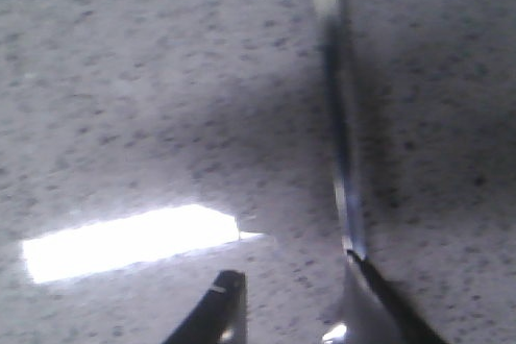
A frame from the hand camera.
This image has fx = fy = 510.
Is the gripper more to the left than the thin shiny metal handle at pixel (338,137) is?
Yes.

Along the gripper's pointing direction, how far is the fingertip plane from the thin shiny metal handle at pixel (338,137) in cm? Roughly is fine.
The thin shiny metal handle at pixel (338,137): 7 centimetres.

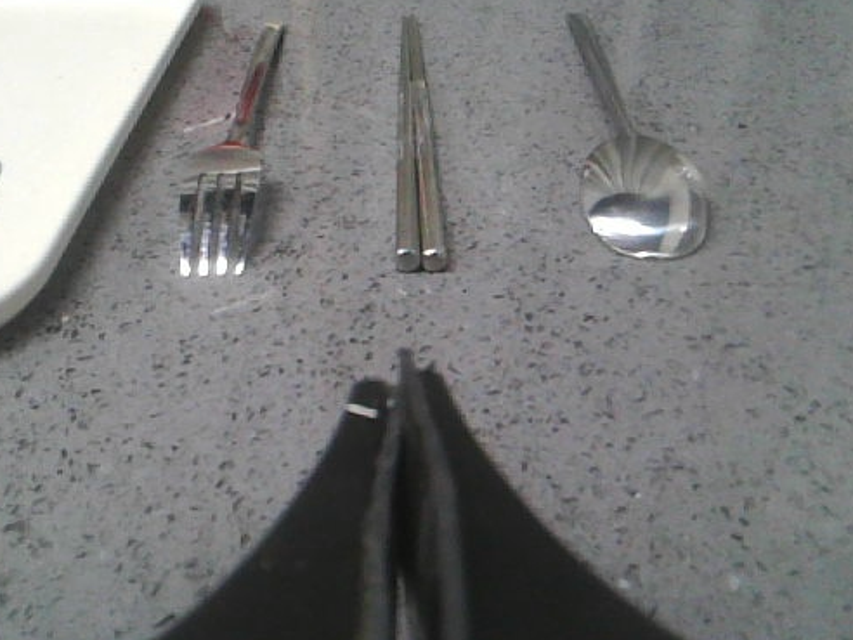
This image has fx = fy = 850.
Is the gripper more to the left than the fork at pixel (229,169) is?
No.

Along the gripper's pointing direction, how far is the fingertip plane from the fork at pixel (229,169) in cm? Roughly is fine.
The fork at pixel (229,169): 15 centimetres.

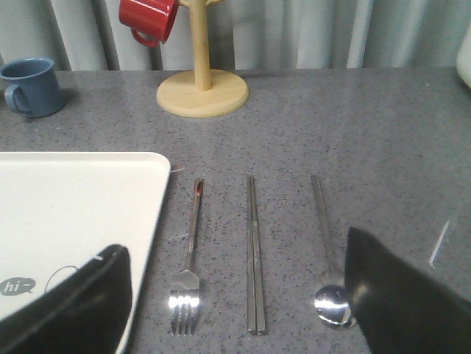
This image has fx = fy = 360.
Is the gripper more to the left than the spoon at pixel (328,255) is?
Yes.

Along the gripper's pointing direction, how far is the fingertip plane from the fork at pixel (190,258) in cm? Roughly is fine.
The fork at pixel (190,258): 19 centimetres.

